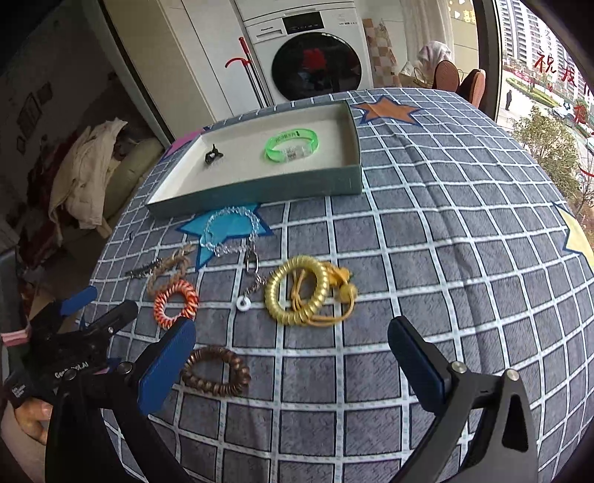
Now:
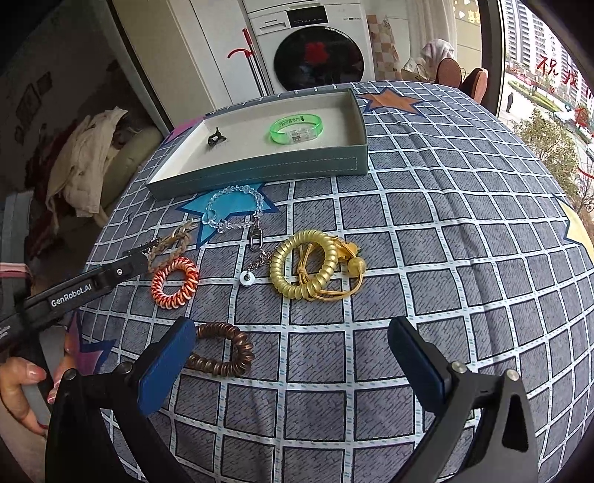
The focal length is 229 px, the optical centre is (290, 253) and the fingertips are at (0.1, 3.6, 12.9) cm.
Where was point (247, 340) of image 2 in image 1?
[244, 364]
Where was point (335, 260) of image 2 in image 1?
[326, 287]
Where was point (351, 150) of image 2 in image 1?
[345, 170]
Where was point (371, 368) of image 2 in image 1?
[360, 390]
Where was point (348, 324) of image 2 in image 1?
[339, 349]
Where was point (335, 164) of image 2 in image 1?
[329, 185]
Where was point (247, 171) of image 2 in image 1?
[243, 192]
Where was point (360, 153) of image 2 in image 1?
[353, 174]
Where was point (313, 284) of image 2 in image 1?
[305, 310]
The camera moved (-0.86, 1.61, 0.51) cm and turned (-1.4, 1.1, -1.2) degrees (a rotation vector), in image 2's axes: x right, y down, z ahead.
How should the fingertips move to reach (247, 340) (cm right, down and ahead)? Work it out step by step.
Match in image 1: (244, 364)
Lens distortion: too large to triangulate
Depth by eye ≈ 15.1 cm
Right of the camera ≈ -3.0 cm
Down from the camera ≈ 6.1 cm
From the fingertips = (right, down, depth) - fingertips = (-3.0, 6.1, 15.1) - (0.1, 3.6, 12.9) = (-3.1, 2.5, 2.2) cm
Would closing now pinch that exact spot? no
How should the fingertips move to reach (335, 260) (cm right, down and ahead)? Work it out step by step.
Match in image 1: (326, 287)
Lens distortion: small
With the camera's turn undone = (326, 287) rotated by (1.4, -1.1, 1.2) degrees = (321, 282)
Parallax in y = 282 - 260 = 22 px
Pixels from centre = 282 - 253 = 29 px
Depth = (focal length · move down - pixels from centre · move ahead) / parallax = (229 · 1.61 - 29 · 0.51) / 22 = (368.69 - 14.79) / 22 = 353.9 / 22 = 16.1 cm
Right of the camera = (x - centre x) · depth / focal length = (335 - 290) · 16.1 / 229 = 3.2 cm
Down from the camera = (y - centre y) · depth / focal length = (260 - 253) · 16.1 / 229 = 0.5 cm
From the fingertips = (right, down, depth) - fingertips = (3.2, 0.5, 16.1) - (0.1, 3.6, 12.9) = (3.1, -3.1, 3.2) cm
Would closing now pinch that exact spot? no
